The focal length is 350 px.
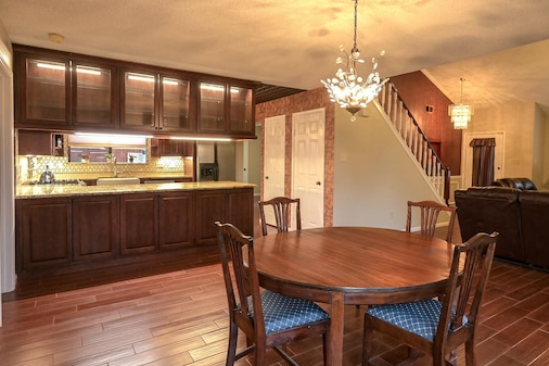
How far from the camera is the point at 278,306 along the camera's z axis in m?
1.96

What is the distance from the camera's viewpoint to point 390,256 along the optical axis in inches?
83.7

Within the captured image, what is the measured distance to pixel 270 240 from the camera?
2.50 meters

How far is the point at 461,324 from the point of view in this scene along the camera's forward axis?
1765 millimetres

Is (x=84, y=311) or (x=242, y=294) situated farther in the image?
(x=84, y=311)

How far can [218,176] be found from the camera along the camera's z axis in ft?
31.8

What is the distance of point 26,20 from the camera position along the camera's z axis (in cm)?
294

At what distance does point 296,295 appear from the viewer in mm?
1725

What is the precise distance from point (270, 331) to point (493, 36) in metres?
3.18

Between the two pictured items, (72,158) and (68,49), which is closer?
(68,49)

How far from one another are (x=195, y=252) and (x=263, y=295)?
2.77m

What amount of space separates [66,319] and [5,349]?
0.46 meters

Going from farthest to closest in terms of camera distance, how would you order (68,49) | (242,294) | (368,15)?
(68,49), (368,15), (242,294)

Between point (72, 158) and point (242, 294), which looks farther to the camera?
point (72, 158)

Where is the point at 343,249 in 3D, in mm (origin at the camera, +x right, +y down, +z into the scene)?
(458, 435, 2301)

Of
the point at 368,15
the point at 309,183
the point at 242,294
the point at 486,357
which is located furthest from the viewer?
the point at 309,183

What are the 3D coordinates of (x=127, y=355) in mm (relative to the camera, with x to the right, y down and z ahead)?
(-961, 1127, 2337)

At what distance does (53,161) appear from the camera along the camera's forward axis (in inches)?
234

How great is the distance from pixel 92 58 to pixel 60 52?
0.32m

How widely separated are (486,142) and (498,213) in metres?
5.03

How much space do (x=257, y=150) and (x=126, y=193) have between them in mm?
6198

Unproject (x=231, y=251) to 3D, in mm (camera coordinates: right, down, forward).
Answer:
(-215, 343, 1771)

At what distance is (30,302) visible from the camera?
3.17 metres
